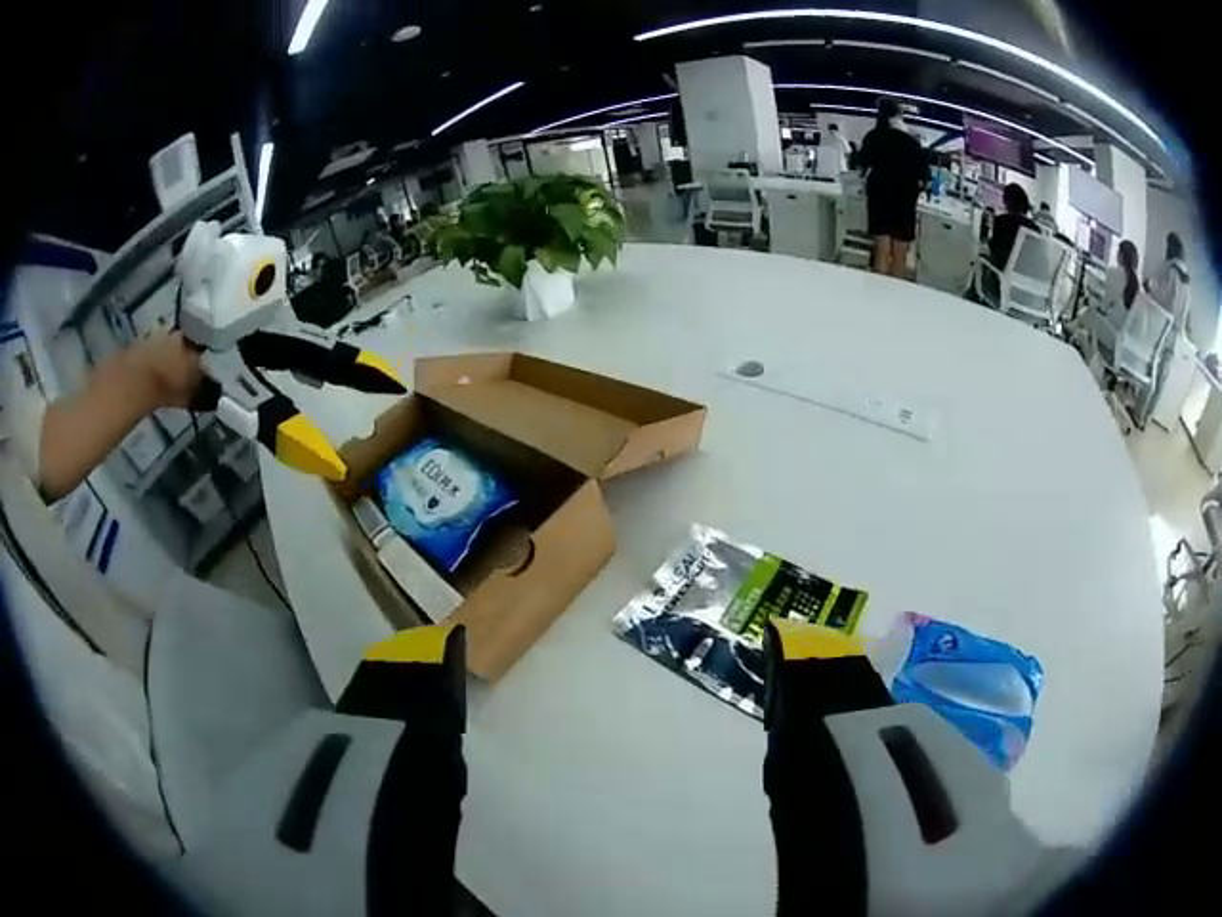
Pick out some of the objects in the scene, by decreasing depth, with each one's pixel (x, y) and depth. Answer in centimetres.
1. white office chair: [356, 277]; 436.0 cm
2. white office chair: [734, 205]; 267.6 cm
3. white office chair: [854, 243]; 226.4 cm
4. green potted plant: [531, 235]; 61.7 cm
5. cardboard box: [554, 430]; 40.0 cm
6. blue wipes package: [432, 493]; 37.5 cm
7. silver foil packet: [703, 616]; 26.9 cm

